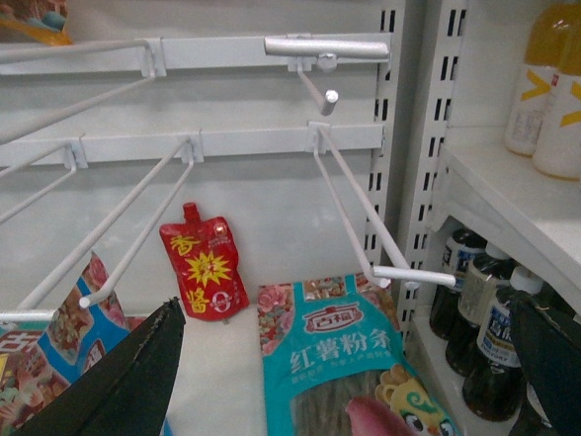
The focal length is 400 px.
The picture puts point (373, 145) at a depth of 0.48 m.
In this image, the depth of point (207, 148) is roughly 0.45 m.
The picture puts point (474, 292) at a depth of 0.48 m.
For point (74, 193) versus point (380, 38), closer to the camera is point (380, 38).
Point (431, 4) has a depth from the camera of 0.45 m.
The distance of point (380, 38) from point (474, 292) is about 0.32 m.
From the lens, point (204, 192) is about 0.51 m away.
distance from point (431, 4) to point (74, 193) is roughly 0.47 m
